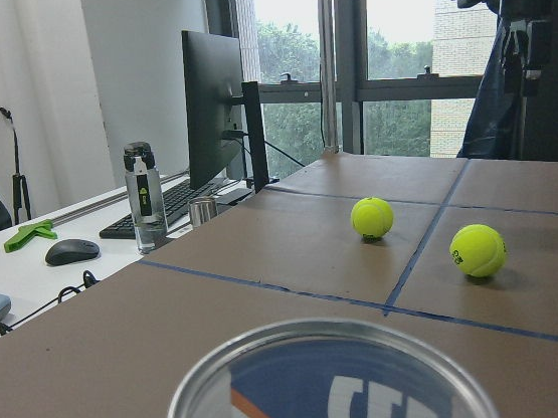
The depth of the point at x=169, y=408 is 0.42 m.
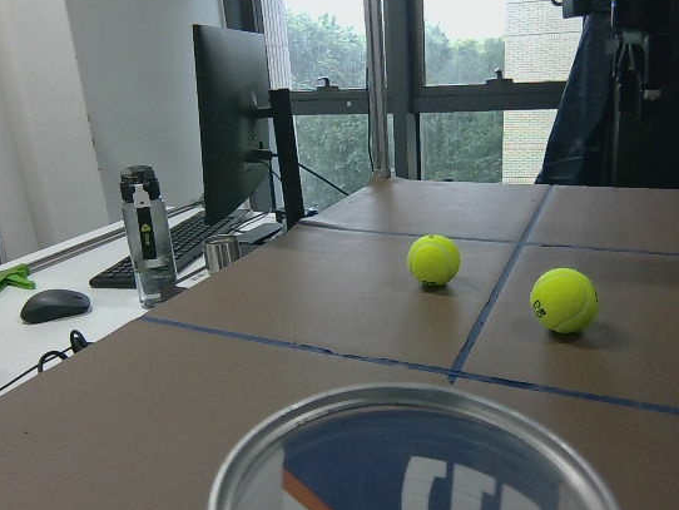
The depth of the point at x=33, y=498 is 0.43 m.
